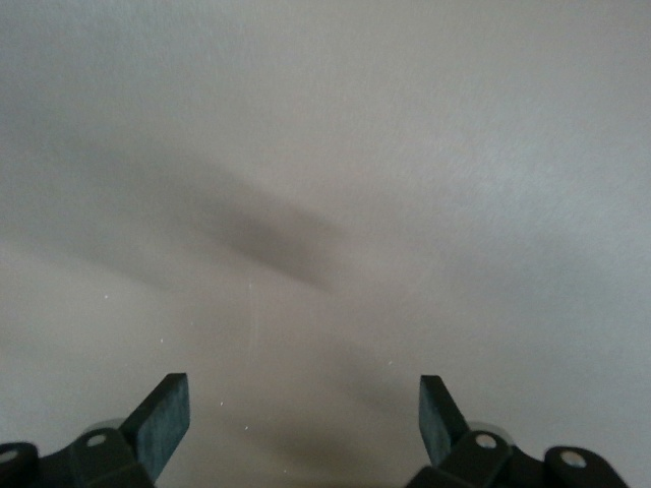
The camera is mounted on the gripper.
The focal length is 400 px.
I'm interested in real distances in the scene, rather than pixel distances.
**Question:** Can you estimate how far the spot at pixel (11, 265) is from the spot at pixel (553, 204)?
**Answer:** About 12.4 in.

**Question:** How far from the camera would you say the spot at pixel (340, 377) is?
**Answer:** About 10.1 in.

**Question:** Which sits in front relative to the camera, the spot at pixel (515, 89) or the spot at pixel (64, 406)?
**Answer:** The spot at pixel (515, 89).

